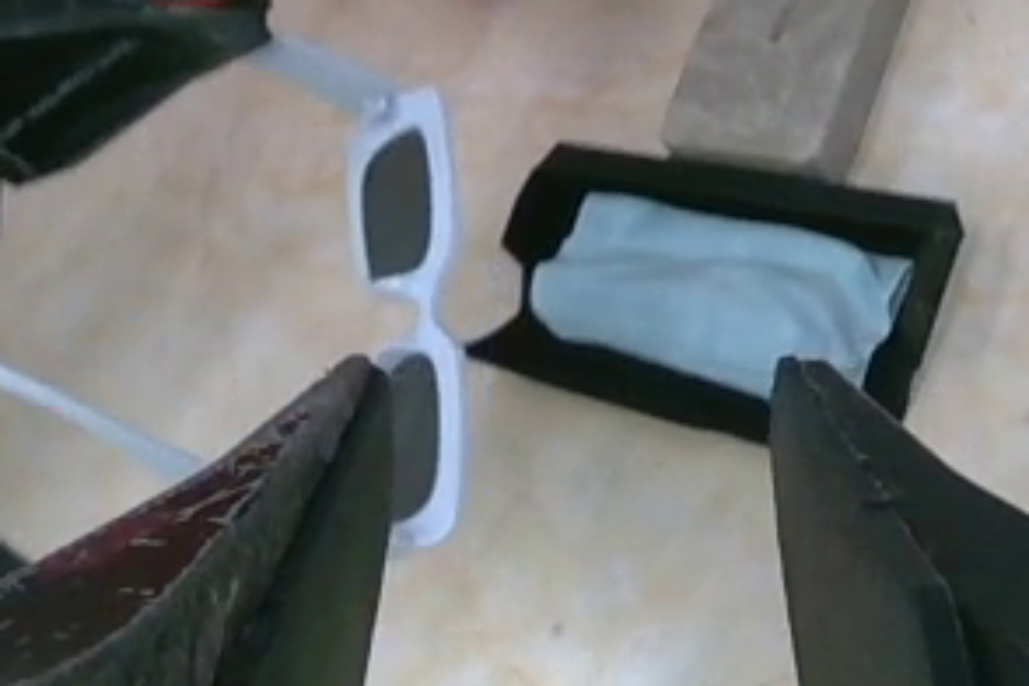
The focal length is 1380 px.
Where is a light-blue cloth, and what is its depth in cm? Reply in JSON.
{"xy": [705, 295], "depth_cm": 49.2}
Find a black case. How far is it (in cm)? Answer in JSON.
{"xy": [897, 225], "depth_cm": 45.9}
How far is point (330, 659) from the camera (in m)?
0.12
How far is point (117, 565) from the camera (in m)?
0.09
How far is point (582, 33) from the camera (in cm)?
60.2
